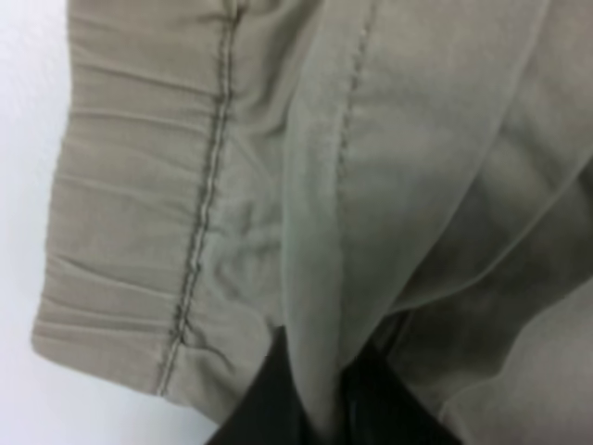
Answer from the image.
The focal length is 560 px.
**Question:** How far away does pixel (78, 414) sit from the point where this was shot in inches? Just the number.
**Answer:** 7.9

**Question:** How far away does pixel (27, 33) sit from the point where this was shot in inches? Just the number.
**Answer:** 6.3

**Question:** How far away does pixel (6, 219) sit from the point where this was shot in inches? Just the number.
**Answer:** 6.9

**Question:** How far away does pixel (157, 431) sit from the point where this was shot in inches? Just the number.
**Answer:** 8.1

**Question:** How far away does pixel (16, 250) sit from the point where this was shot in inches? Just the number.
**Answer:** 7.0

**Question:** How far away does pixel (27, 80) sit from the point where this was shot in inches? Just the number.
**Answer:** 6.5

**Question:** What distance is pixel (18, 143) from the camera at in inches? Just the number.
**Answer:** 6.6

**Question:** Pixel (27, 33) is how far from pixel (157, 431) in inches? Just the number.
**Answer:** 5.5

